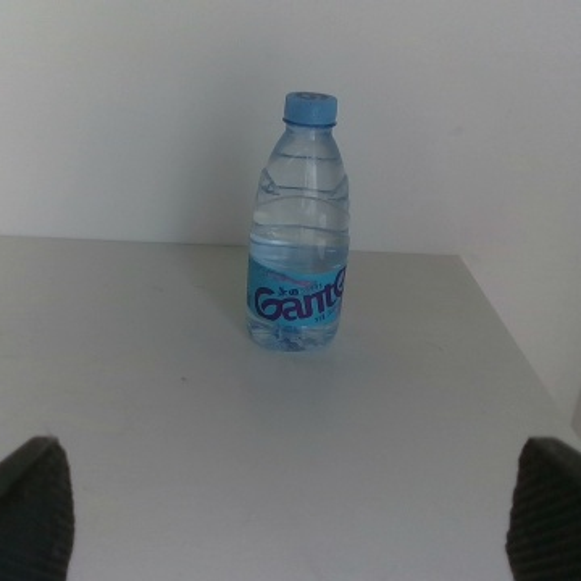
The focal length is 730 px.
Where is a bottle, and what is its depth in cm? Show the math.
Position in the image: (299, 226)
Endpoints: (292, 351), (308, 93)
Size in pixels = sqrt((308 - 292)^2 + (351 - 93)^2) = 258 px
Real size: about 17.0 cm
Distance = focal length * real size / size in pixels = 730 * 17.0 / 258 = 48.1 cm
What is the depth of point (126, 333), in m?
0.515
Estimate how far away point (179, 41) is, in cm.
58.2
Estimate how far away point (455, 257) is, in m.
0.692
